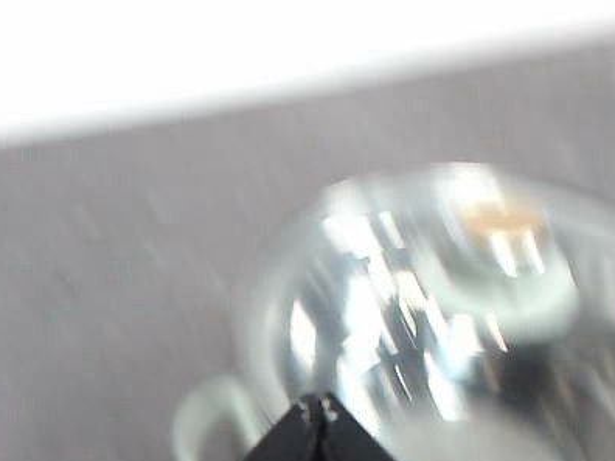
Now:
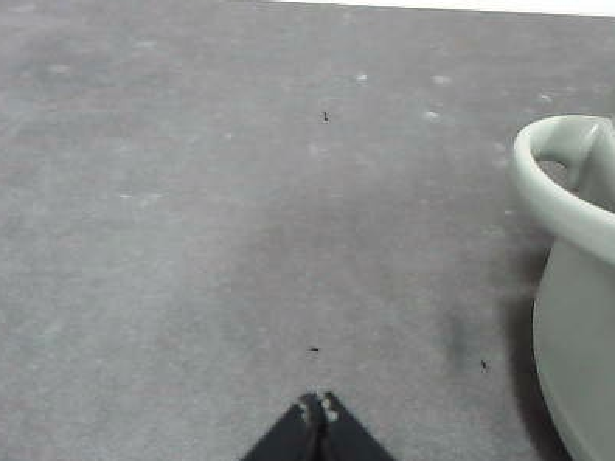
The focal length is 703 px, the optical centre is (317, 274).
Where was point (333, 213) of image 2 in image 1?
[94, 399]
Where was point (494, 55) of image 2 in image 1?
[206, 176]
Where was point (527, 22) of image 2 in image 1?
[229, 128]
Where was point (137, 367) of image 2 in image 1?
out of view
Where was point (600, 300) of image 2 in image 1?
out of view
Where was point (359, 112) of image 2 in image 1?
[100, 276]
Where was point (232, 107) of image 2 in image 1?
out of view
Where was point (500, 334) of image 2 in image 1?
out of view
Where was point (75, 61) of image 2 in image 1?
out of view
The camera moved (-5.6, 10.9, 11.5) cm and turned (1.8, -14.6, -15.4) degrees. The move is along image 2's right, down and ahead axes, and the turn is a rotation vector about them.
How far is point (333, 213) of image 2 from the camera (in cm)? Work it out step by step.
Match in image 1: (94, 399)
Lens distortion: small
With the camera's turn undone = (94, 399) rotated by (-1.8, 14.6, 15.4) degrees = (251, 377)
Shift in y = 377 − 213 = 164 px
Pixels from centre = 377 − 274 = 103 px
Depth = (focal length × move down − pixels from centre × move ahead) ÷ shift = (703 × 10.9 − 103 × 11.5) ÷ 164 = (7662.7 − 1184.5) ÷ 164 = 6478.2 ÷ 164 = 39.5 cm
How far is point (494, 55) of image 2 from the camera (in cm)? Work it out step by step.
Match in image 1: (206, 176)
Lens distortion: small
With the camera's turn undone = (206, 176) rotated by (-1.8, 14.6, 15.4) degrees = (411, 197)
Shift in y = 197 − 55 = 142 px
Pixels from centre = 197 − 274 = -77 px
Depth = (focal length × move down − pixels from centre × move ahead) ÷ shift = (703 × 10.9 − (-77) × 11.5) ÷ 142 = (7662.7 − (-885.5)) ÷ 142 = 8548.2 ÷ 142 = 60.2 cm
